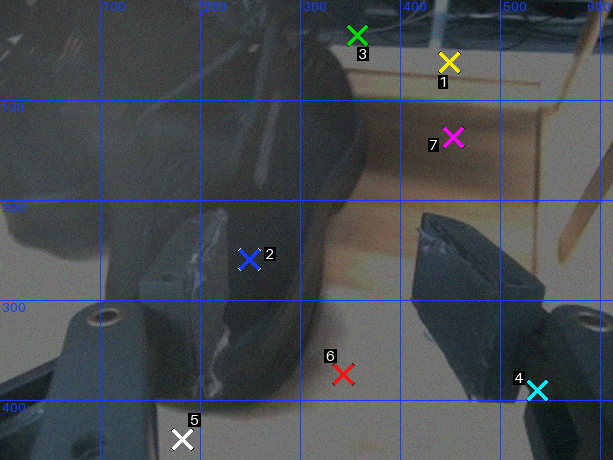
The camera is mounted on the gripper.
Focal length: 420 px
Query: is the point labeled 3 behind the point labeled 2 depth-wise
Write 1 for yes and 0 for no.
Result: 1
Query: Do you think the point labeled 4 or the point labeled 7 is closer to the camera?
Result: the point labeled 4
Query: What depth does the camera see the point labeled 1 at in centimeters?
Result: around 34.6 cm
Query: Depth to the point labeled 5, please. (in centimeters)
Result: around 17.9 cm
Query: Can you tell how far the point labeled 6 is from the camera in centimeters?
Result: around 19.1 cm
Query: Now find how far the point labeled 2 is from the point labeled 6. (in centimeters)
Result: around 7.3 cm
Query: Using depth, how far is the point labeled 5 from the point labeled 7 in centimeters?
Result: around 24.1 cm
